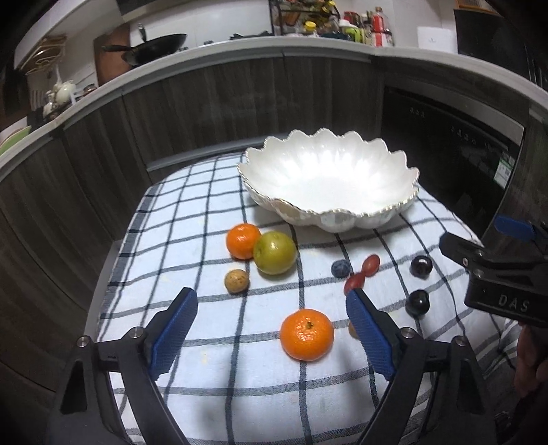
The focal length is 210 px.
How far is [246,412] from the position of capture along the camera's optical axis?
12.9 cm

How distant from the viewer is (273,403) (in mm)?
135

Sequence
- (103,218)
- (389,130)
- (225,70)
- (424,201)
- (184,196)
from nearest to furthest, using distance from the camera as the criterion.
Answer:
(424,201) → (184,196) → (225,70) → (389,130) → (103,218)

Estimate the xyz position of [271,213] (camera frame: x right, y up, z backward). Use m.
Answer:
(0.000, 0.030, -0.323)

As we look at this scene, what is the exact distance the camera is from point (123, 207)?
0.803 metres

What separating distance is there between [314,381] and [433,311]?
150 millimetres

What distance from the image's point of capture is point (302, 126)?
0.735 m

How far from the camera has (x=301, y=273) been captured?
23.8 cm

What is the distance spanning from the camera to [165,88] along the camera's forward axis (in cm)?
53.1

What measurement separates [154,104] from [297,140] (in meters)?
0.559

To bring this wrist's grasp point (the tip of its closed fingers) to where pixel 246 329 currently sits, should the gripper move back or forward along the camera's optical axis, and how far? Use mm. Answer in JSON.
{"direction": "forward", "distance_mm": 61}

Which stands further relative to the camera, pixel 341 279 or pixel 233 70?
pixel 233 70

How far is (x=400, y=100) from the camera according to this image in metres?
0.545

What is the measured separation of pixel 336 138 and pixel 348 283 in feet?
1.059

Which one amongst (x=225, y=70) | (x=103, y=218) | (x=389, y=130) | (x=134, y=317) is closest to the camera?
(x=134, y=317)

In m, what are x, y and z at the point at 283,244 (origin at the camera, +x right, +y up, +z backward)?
(0.013, -0.012, -0.219)

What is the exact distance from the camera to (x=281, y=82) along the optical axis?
60.3cm

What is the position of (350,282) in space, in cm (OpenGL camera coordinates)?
(8.3, -5.2, -20.4)

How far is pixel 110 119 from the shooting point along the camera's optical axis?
1.747 feet

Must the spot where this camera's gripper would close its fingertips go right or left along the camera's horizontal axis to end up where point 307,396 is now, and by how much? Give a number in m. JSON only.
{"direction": "right", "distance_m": 0.030}

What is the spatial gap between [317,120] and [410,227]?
63.1cm

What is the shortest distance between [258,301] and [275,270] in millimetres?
38

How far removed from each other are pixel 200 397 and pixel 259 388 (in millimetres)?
56

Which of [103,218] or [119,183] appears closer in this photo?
[119,183]

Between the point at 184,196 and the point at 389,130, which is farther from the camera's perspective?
the point at 389,130

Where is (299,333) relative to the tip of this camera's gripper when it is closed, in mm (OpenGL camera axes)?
(23, -45, -22)

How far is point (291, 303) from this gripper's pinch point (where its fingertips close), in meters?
0.091
